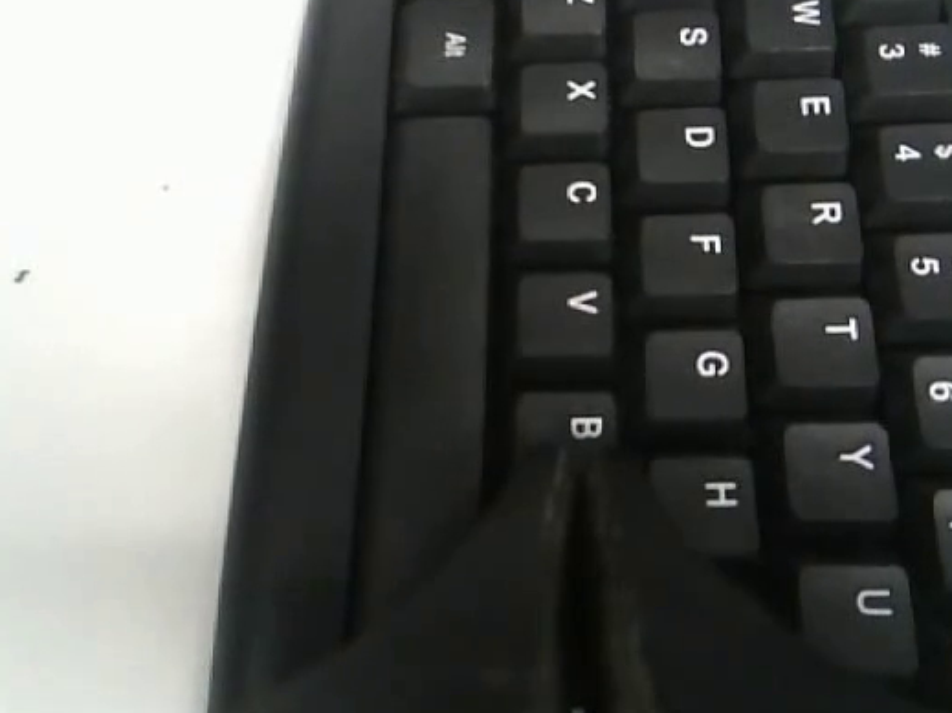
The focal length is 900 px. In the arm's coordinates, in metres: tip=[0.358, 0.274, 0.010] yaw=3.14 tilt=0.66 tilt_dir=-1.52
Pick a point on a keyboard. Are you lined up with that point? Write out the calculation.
Keyboard: pixel (756, 197)
Going straight down, the gripper lands at: (577, 559)
Error right in the image ≈ 0.028 m
Error up in the image ≈ 0.055 m
Image right, in the arm's axes = (cos(yaw), sin(yaw)) = (cos(3.14), sin(3.14)) = (-1.000, 0.002)
Image up, in the arm's axes = (-sin(yaw), cos(yaw)) = (-0.002, -1.000)
Move = error right × image right + error up × image up = 0.028 × (-1.000, 0.002) + 0.055 × (-0.002, -1.000) = (-0.028, -0.055) m
Target = tip + move = (0.358, 0.274) + (-0.028, -0.055) = (0.330, 0.219) m
Distance to move = √((-0.028)² + (-0.055)²) = 0.062 m
Lined up (within 0.02 m)? 0.062 ≥ 0.02, so no
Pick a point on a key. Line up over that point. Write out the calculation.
Key: pixel (446, 32)
Going straight down, the gripper lands at: (577, 559)
Error right in the image ≈ -0.023 m
Error up in the image ≈ 0.087 m
Image right, in the arm's axes = (cos(yaw), sin(yaw)) = (cos(3.14), sin(3.14)) = (-1.000, 0.002)
Image up, in the arm's axes = (-sin(yaw), cos(yaw)) = (-0.002, -1.000)
Move = error right × image right + error up × image up = -0.023 × (-1.000, 0.002) + 0.087 × (-0.002, -1.000) = (0.023, -0.087) m
Target = tip + move = (0.358, 0.274) + (0.023, -0.087) = (0.381, 0.187) m
Distance to move = √(0.023² + (-0.087)²) = 0.090 m
Lined up already (within 0.02 m)? 0.090 ≥ 0.02, so no
